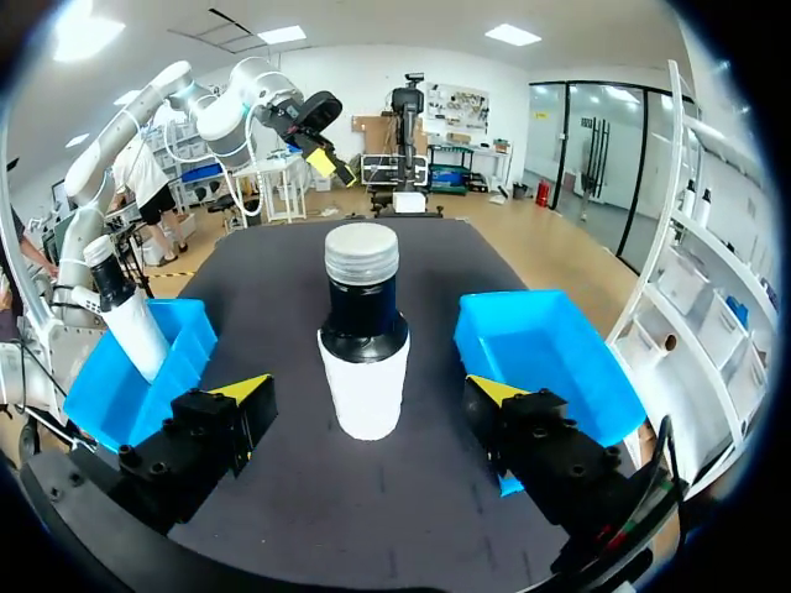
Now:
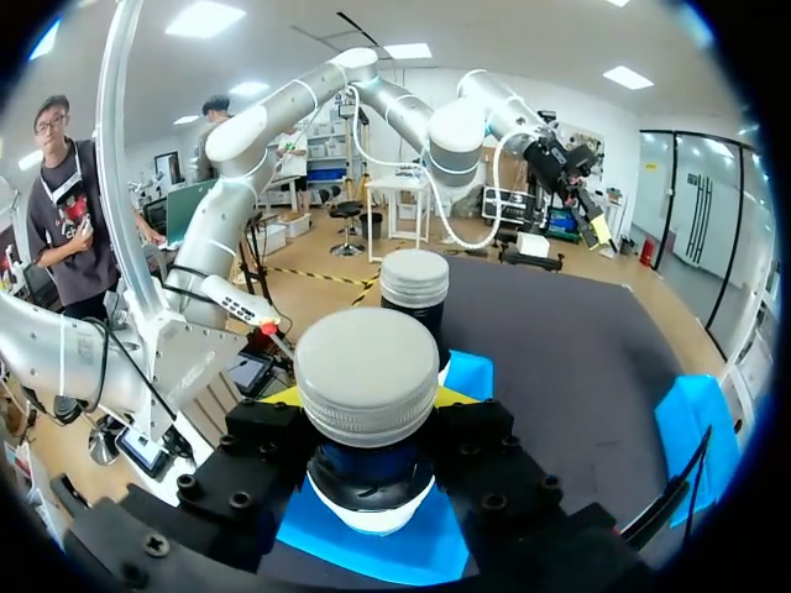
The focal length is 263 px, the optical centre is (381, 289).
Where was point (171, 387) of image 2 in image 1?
[64, 377]
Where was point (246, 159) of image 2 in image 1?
[91, 188]
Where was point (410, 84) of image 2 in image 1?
[287, 68]
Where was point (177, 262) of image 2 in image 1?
[57, 283]
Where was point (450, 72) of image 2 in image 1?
[325, 49]
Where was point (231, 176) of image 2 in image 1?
[84, 204]
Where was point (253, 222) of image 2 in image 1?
[128, 235]
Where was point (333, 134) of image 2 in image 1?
hidden
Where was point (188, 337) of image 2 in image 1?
[67, 336]
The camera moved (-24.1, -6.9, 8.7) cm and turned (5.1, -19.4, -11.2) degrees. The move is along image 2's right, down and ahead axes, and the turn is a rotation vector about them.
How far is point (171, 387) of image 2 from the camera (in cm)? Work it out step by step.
Match in image 1: (64, 377)
Lens distortion: too large to triangulate
Depth ≈ 28.7 cm
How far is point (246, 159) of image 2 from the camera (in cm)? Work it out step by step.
Match in image 1: (91, 188)
Lens distortion: too large to triangulate
Depth ≈ 42.2 cm
